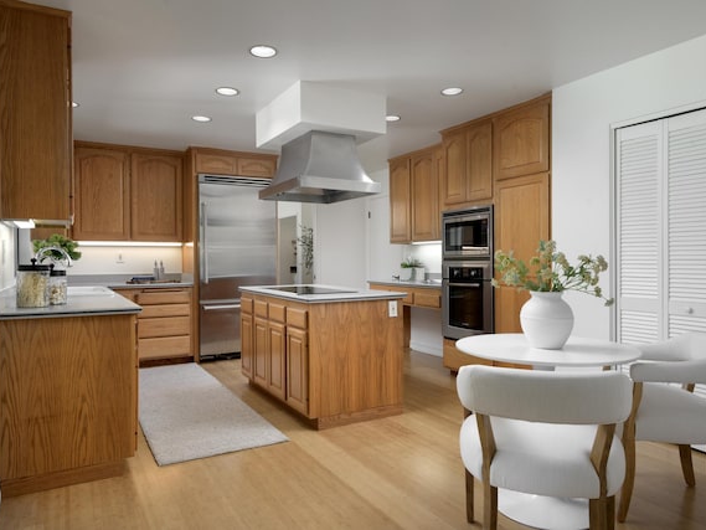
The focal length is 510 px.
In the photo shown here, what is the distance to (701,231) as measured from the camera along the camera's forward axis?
9.64 ft

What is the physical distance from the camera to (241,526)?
2127mm

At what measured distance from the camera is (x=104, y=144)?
5502mm

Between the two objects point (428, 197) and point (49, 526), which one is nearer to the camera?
point (49, 526)

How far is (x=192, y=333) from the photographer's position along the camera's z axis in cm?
562

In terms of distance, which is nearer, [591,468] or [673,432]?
[591,468]

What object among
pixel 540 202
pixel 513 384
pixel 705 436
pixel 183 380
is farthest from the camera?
pixel 183 380

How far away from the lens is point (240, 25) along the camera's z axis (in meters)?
2.77

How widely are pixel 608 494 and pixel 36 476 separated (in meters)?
2.49

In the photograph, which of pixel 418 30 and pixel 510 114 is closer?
pixel 418 30

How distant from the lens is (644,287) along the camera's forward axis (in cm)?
325

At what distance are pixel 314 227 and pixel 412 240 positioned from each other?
72.8 inches

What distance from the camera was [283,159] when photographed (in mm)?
4189

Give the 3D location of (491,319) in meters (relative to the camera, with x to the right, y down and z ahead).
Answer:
(1.19, 0.47, 4.37)

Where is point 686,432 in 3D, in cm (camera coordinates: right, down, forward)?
(136, 68, 208)

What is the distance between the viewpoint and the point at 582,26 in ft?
9.25

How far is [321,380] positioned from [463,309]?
74.2 inches

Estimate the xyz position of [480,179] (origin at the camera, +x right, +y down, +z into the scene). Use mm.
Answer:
(1137, -762, 4544)

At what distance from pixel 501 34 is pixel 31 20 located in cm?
249

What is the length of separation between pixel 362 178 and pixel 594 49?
1708 millimetres

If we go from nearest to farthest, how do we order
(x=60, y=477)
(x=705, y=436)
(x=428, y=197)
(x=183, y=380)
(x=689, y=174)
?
(x=705, y=436), (x=60, y=477), (x=689, y=174), (x=183, y=380), (x=428, y=197)

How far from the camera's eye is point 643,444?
3071 millimetres

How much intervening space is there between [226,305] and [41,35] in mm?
3511
